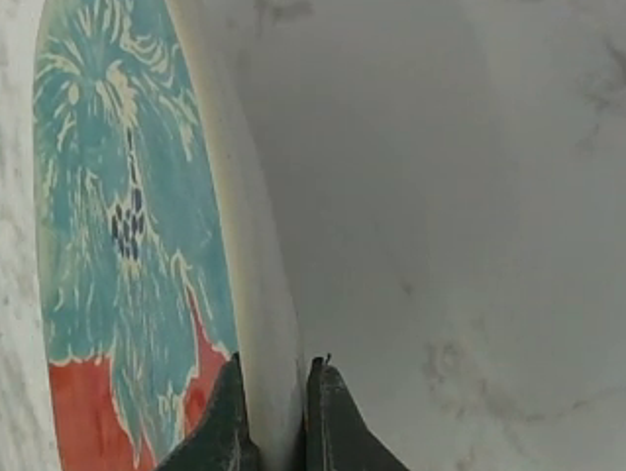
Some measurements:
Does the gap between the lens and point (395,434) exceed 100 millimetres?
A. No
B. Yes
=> B
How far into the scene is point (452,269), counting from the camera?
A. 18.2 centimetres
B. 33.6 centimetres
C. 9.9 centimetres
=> A
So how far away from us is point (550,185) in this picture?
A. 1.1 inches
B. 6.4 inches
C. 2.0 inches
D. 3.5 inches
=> B
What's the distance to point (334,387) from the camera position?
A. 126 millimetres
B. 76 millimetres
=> A
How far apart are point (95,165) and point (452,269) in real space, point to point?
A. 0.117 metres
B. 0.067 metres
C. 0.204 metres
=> A
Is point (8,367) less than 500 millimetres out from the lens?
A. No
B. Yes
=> B
